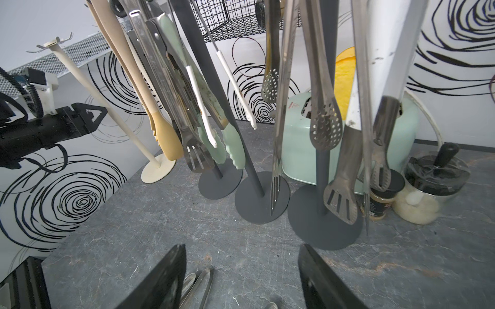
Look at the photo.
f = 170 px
Operator: Which way, and how far, should the hand shift sideways to be centered on the small jar at (382, 198)? [m]
Robot: Right: 0.222 meters
Operator: Along the approach vector, what's the offset from the TCP to the small jar at (382, 198)? [m]
Robot: 0.156 meters
